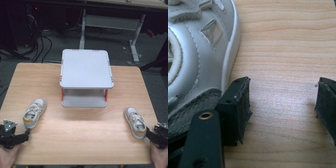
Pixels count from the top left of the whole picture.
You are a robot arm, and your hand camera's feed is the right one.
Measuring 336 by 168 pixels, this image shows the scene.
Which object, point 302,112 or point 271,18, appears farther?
point 271,18

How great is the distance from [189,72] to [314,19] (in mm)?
135

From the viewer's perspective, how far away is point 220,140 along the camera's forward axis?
0.174ft

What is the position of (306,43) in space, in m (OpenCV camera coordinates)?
(0.050, -0.038, 0.134)

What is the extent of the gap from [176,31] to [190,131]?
1.75 inches

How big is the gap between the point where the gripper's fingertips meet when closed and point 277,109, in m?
0.01

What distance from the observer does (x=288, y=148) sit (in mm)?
93

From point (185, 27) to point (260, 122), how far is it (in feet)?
0.23

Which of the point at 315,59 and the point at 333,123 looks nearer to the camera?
the point at 333,123

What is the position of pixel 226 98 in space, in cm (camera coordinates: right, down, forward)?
(-1.2, 0.7, 7.2)

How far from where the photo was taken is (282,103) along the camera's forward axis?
0.11m

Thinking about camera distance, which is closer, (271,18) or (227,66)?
(227,66)

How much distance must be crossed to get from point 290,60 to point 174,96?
93 mm

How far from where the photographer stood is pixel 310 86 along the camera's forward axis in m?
0.11

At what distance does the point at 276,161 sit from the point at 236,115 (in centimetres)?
4.5

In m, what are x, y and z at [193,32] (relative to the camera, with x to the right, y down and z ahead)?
(-0.028, -0.025, 0.077)

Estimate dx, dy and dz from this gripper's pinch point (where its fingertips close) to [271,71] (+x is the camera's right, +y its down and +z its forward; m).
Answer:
(-0.006, -0.017, 0.013)

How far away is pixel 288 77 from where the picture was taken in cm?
11.9

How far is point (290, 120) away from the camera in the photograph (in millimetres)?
102

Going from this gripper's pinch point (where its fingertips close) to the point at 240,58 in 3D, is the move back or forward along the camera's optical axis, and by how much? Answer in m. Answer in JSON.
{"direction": "forward", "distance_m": 0.023}

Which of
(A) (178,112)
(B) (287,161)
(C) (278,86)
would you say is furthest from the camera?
(C) (278,86)

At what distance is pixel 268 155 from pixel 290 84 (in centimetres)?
5.3

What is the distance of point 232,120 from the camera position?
2.72 inches

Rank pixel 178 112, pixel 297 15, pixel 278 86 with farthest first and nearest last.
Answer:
1. pixel 297 15
2. pixel 278 86
3. pixel 178 112

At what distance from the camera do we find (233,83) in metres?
0.09

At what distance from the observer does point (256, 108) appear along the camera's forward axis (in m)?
0.11

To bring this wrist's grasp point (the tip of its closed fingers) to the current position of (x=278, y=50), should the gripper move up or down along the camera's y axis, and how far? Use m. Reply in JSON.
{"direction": "up", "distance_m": 0.036}
